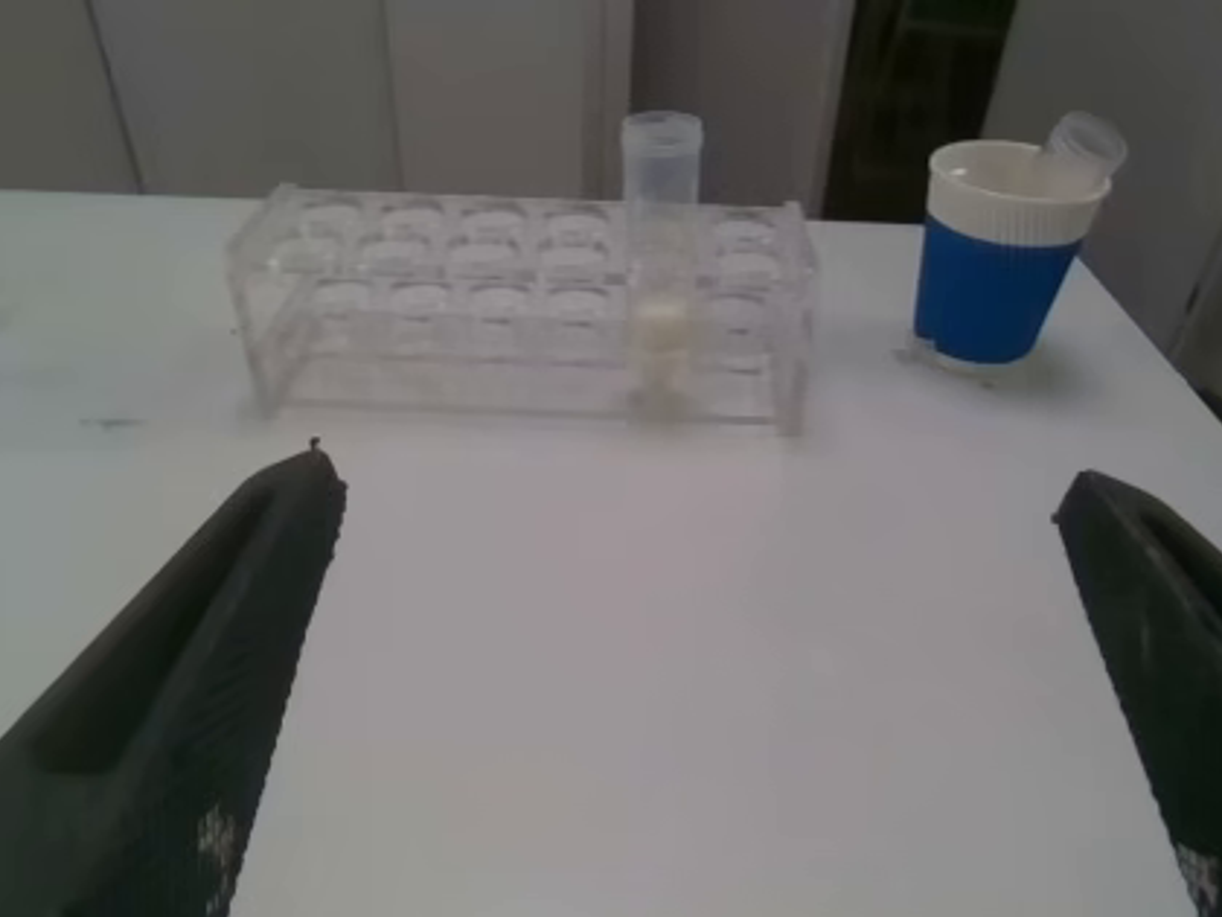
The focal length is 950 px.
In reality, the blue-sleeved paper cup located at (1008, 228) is 6.5 cm wide.
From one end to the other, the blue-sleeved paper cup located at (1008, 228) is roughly 10.3 cm.
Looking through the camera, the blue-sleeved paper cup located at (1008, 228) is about 40.5 cm away.
